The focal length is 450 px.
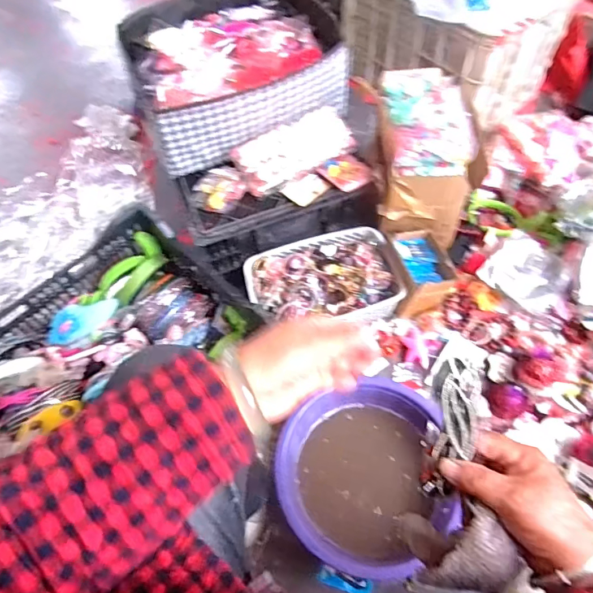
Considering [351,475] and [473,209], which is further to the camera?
[473,209]

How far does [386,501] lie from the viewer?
809 millimetres

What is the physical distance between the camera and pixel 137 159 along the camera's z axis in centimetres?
99.2

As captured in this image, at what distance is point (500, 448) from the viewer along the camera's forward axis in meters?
0.360

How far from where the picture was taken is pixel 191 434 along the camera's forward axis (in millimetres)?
296

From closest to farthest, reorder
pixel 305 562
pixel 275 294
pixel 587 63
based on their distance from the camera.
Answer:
1. pixel 305 562
2. pixel 275 294
3. pixel 587 63

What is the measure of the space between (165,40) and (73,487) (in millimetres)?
890

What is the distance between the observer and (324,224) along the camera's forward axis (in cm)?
97.1

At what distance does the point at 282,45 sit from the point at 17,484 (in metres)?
0.868

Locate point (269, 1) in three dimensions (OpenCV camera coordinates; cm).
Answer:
(-6.0, -65.1, 99.3)

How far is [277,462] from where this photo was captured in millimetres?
713

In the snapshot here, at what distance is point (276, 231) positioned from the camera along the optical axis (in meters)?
0.932

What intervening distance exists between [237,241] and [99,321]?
302mm

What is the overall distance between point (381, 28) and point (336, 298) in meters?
0.781

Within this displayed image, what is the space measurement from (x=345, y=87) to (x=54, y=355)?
768mm

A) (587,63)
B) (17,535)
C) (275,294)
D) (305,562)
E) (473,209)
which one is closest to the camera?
(17,535)

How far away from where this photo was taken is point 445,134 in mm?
829

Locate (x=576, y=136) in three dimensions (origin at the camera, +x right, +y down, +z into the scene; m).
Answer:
(0.672, -0.384, 1.096)

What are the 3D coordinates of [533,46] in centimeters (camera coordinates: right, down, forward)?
(57.3, -60.5, 109.9)

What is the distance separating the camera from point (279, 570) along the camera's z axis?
75.7cm

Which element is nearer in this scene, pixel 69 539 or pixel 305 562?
pixel 69 539

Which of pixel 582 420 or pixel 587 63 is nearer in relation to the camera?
pixel 582 420

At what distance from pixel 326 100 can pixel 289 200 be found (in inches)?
8.94
